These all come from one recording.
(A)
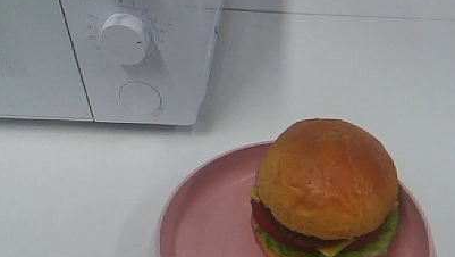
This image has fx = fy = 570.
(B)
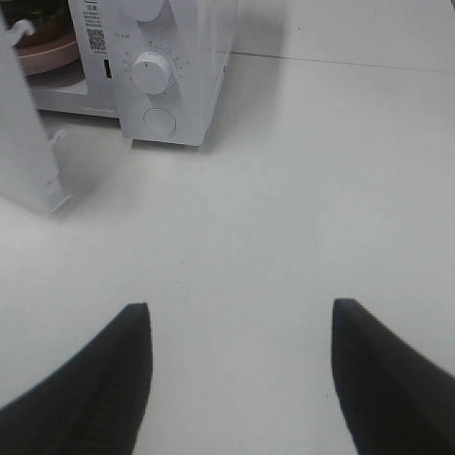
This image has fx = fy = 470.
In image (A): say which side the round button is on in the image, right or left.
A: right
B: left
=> B
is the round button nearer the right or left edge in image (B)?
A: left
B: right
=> A
